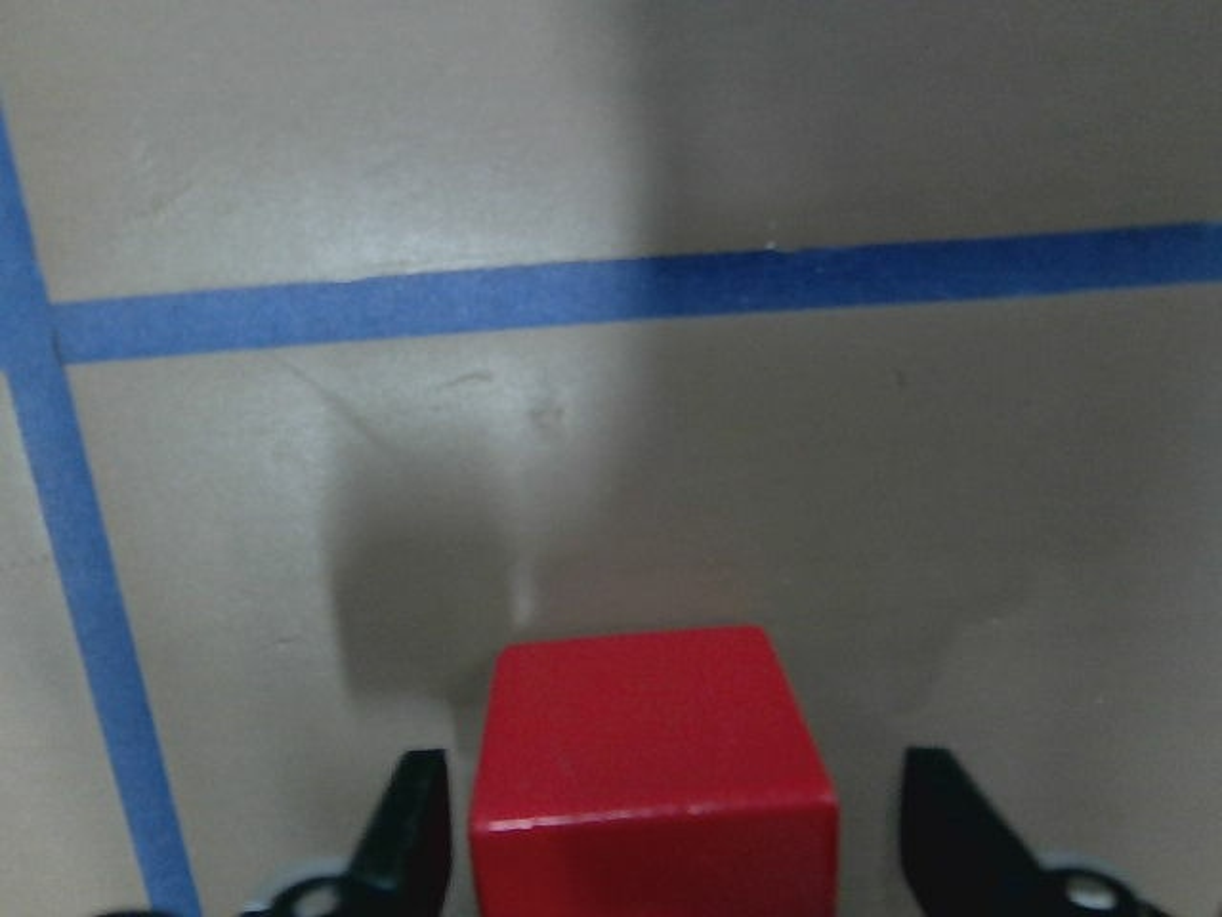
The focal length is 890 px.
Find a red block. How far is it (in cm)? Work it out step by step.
Location: (652, 784)
Edges: (478, 771), (825, 771)
Apparent size = 825 - 478 = 347 px
Physical size ≈ 5.2 cm
Depth = focal length · physical size / apparent size = 890 · 5.2 / 347 = 13.3 cm
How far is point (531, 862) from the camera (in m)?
0.125
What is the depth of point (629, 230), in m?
0.152
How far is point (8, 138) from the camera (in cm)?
14.5
